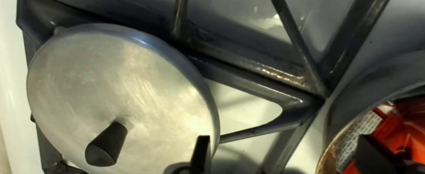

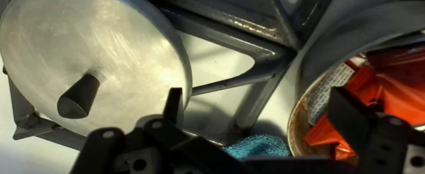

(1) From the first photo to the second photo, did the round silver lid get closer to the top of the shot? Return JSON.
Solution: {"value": "yes"}
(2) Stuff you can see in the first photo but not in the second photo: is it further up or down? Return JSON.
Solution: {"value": "up"}
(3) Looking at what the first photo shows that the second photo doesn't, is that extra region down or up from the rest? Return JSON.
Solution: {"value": "up"}
